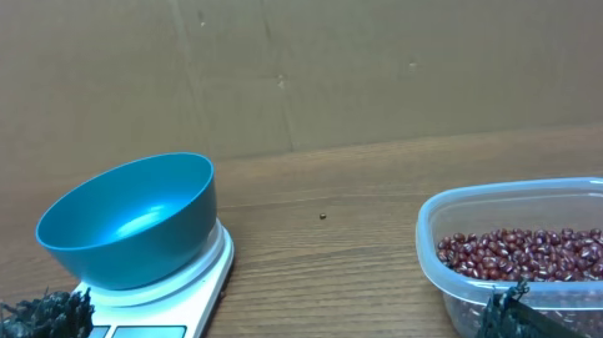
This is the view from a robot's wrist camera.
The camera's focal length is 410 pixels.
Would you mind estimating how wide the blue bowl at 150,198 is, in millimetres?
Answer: The blue bowl at 150,198: about 138mm.
